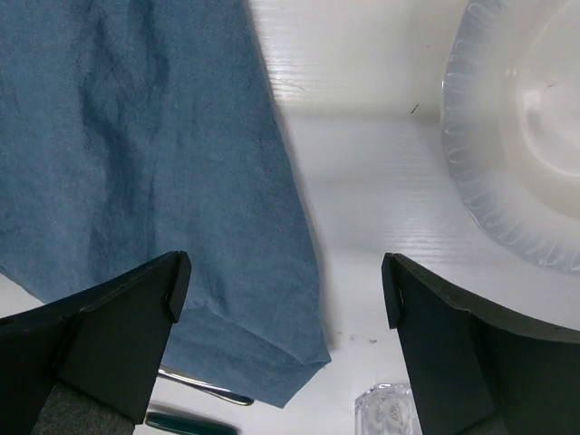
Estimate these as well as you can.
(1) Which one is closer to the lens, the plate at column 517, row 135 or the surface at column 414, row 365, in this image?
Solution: The surface at column 414, row 365
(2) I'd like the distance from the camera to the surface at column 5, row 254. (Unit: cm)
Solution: About 26.0 centimetres
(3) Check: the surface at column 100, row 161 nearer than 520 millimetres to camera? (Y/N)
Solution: Y
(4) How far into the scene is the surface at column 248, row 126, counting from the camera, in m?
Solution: About 0.215 metres
